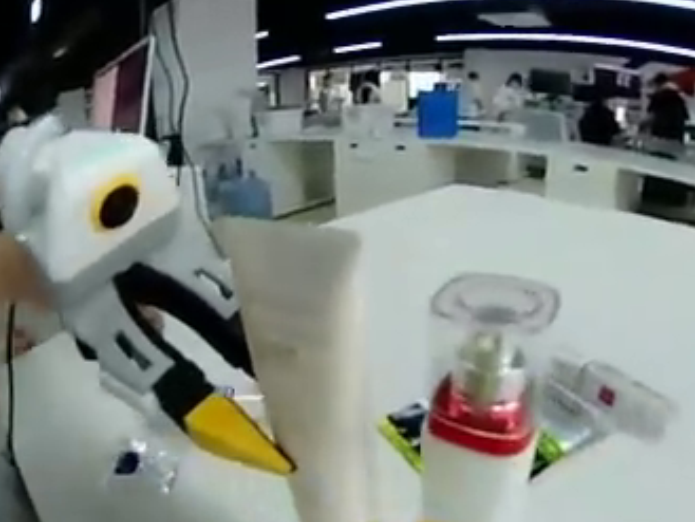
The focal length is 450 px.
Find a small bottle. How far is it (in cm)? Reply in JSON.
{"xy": [480, 430], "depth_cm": 14.0}
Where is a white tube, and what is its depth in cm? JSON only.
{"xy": [298, 292], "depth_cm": 14.5}
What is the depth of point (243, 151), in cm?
357.8
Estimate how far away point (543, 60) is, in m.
4.520
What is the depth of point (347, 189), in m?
3.057
